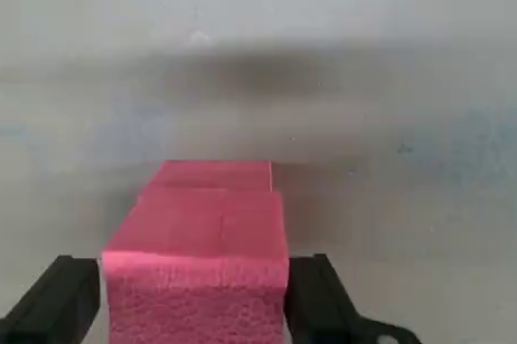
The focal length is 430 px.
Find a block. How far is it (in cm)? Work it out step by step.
Location: (194, 264)
Edges: (106, 289), (284, 289)
Size in the image = 284 - 106 = 178 px
Physical size ≈ 5.1 cm
Distance = focal length * physical size / size in the image = 430 * 5.1 / 178 = 12.3 cm
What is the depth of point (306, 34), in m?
0.236
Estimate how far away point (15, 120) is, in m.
0.259
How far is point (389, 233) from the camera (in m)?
0.255
